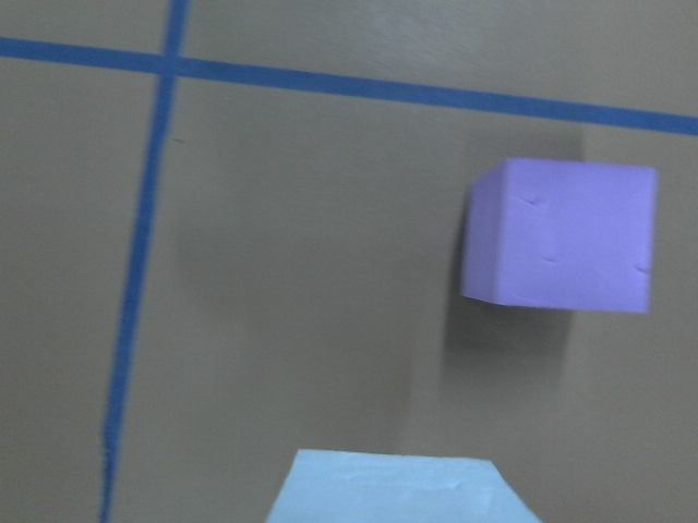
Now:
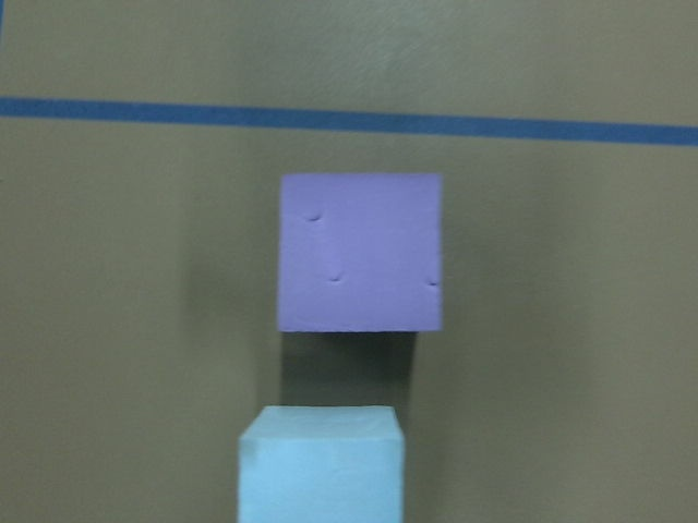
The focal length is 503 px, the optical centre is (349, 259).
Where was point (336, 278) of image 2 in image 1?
moved
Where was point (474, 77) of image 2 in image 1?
out of view
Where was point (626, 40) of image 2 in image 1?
out of view
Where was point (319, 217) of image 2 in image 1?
moved
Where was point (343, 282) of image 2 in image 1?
moved
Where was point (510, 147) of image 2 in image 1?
out of view
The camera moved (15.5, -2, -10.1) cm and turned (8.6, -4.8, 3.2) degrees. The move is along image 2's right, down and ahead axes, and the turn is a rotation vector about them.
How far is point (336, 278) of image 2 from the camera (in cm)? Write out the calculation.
In image 1: it moved, so can't triangulate
Depth ≈ 20.9 cm
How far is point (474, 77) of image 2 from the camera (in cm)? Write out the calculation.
In image 1: out of view, so can't triangulate
Depth ≈ 27.8 cm
